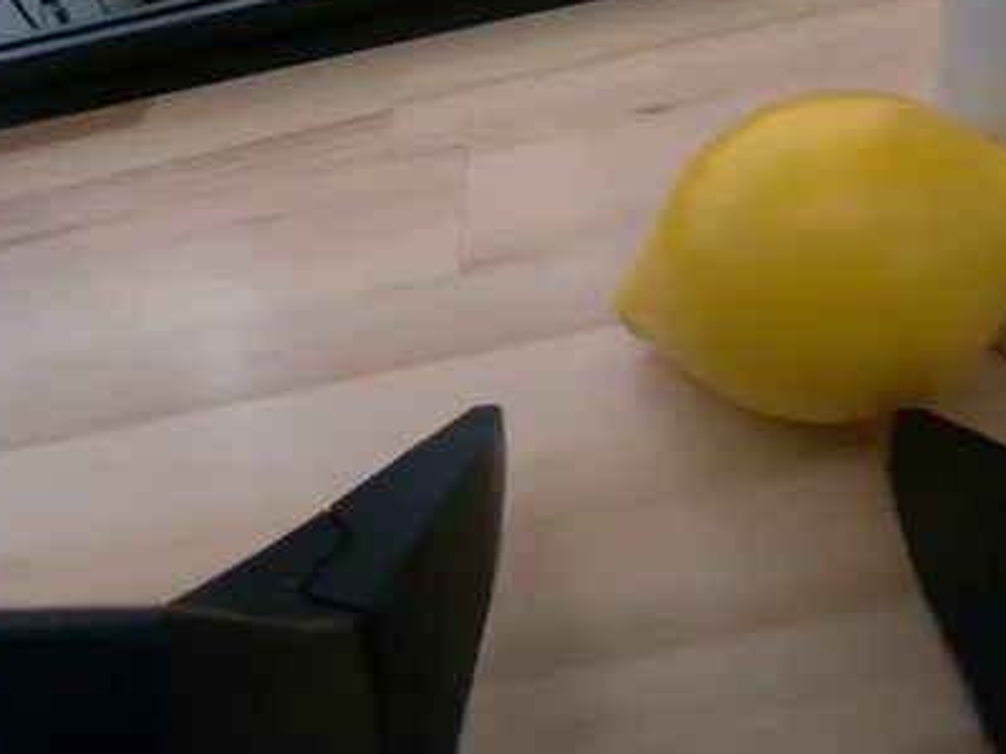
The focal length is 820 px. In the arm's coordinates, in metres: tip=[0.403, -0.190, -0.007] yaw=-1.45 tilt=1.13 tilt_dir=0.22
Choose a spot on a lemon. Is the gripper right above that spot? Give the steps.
Lemon: pixel (858, 235)
Spot straight below the gripper: (688, 451)
Gap right in the image ≈ 0.024 m
Gap up in the image ≈ 0.003 m
Image right, in the arm's axes = (cos(yaw), sin(yaw)) = (cos(-1.45), sin(-1.45)) = (0.121, -0.993)
Image up, in the arm's axes = (-sin(yaw), cos(yaw)) = (0.993, 0.121)
Move = gap right × image right + gap up × image up = 0.024 × (0.121, -0.993) + 0.003 × (0.993, 0.121) = (0.006, -0.023) m
New position = tip + move = (0.403, -0.190) + (0.006, -0.023) = (0.409, -0.213) m
Distance to move = √(0.006² + (-0.023)²) = 0.024 m
Lined up (within 0.02 m)? 0.024 ≥ 0.02, so no
